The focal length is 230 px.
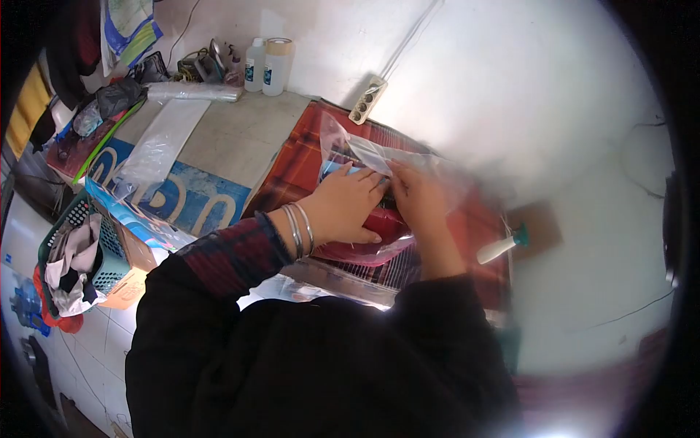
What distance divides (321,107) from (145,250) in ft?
3.94

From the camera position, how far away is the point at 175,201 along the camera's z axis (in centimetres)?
49.8

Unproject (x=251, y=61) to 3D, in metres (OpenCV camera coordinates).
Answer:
(-0.312, -0.606, 0.601)

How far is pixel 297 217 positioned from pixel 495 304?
0.86 meters

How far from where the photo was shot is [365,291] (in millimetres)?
559

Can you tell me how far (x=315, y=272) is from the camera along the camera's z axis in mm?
550

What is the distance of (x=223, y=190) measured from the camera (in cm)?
55.6

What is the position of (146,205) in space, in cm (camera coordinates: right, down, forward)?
(-55.7, -6.7, 47.5)

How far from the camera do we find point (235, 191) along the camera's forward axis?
564mm

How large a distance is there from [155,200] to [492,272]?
3.750 ft

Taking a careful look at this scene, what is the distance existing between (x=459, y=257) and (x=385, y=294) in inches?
11.32

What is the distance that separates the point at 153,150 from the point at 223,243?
560 millimetres

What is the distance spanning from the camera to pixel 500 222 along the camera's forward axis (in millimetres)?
833

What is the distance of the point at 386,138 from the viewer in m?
0.82

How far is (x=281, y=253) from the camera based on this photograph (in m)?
0.25

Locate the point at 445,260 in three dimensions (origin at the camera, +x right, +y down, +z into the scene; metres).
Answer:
(0.166, 0.049, 0.315)

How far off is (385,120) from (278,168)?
496mm

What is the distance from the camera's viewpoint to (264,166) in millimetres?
613
